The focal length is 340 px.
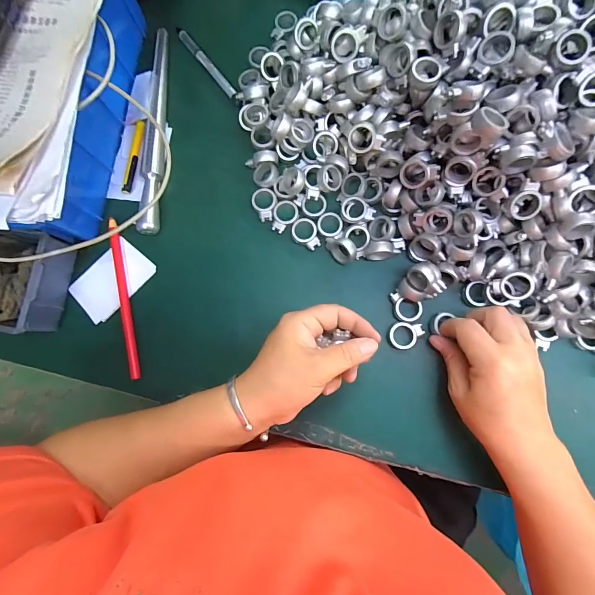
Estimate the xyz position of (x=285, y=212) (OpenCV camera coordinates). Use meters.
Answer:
(-0.013, -0.088, 0.348)

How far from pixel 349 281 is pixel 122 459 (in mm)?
247

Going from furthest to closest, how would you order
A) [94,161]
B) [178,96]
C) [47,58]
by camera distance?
[178,96]
[94,161]
[47,58]

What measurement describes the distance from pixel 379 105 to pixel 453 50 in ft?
0.230

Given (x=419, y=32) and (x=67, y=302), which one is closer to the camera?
(x=419, y=32)

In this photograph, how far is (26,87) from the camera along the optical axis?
0.886 ft

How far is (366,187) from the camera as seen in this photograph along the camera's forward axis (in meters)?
0.347

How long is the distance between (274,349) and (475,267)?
0.203 m

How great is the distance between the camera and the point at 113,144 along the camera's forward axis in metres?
0.364

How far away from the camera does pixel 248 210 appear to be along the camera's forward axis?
0.356m

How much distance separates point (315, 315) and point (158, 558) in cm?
17.4

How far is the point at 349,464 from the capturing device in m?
0.318

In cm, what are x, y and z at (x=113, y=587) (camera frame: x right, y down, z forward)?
(-7.3, 11.6, 13.4)

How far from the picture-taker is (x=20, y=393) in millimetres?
1167

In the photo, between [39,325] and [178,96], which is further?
[178,96]

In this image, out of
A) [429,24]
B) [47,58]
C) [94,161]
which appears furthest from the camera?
[94,161]

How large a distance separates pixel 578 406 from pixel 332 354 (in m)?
0.258

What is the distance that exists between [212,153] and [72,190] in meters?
0.141

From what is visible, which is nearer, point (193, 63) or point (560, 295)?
point (560, 295)

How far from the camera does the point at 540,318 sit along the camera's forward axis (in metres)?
0.315

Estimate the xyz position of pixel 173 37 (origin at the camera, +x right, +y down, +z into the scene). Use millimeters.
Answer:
(-141, -295, 381)

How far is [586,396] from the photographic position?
319 mm

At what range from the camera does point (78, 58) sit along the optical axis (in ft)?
0.893
